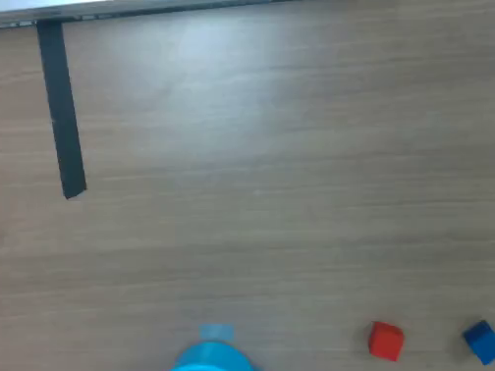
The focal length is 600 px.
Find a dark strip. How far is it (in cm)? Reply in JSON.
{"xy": [49, 30], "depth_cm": 54.1}
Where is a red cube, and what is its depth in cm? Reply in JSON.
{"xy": [387, 336], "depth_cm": 54.8}
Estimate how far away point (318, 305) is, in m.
0.57
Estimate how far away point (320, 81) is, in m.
0.53
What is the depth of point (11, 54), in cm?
54.8
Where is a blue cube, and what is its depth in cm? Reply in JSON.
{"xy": [483, 341], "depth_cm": 54.1}
